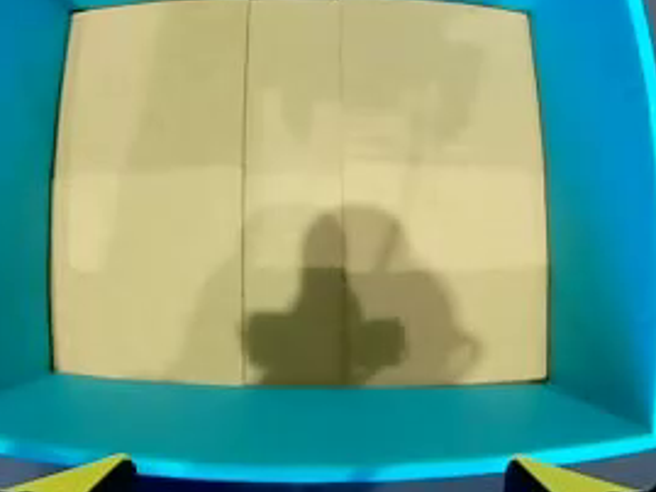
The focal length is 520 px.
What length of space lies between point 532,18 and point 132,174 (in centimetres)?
31.6

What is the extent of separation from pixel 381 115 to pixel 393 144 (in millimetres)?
22

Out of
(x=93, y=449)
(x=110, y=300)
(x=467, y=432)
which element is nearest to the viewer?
(x=93, y=449)

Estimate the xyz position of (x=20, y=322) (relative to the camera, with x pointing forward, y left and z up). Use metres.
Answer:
(0.293, 0.201, -0.048)

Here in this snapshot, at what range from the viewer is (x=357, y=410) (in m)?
0.283

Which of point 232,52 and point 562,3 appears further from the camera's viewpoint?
point 232,52

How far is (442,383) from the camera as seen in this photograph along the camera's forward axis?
33.6 cm

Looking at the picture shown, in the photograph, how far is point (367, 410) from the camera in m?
0.283

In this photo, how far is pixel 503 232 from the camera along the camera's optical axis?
342 millimetres

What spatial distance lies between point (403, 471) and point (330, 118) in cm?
23.3

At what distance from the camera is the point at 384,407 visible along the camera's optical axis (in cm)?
28.7

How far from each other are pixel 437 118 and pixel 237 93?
139mm

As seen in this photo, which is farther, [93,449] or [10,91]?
[10,91]

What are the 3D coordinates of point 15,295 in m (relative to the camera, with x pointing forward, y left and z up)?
(0.288, 0.201, -0.030)

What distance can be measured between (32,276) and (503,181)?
33.2 cm

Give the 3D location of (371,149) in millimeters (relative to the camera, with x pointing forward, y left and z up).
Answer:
(343, -30, 65)

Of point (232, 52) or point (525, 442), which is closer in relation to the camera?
point (525, 442)

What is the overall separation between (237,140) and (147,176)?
0.068 m

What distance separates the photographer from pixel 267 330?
13.24 inches

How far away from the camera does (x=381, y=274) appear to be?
0.339m

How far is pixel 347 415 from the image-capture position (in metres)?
0.275

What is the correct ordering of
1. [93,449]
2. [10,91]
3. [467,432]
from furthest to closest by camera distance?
[10,91], [467,432], [93,449]

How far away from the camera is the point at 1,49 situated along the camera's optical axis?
25.7 centimetres
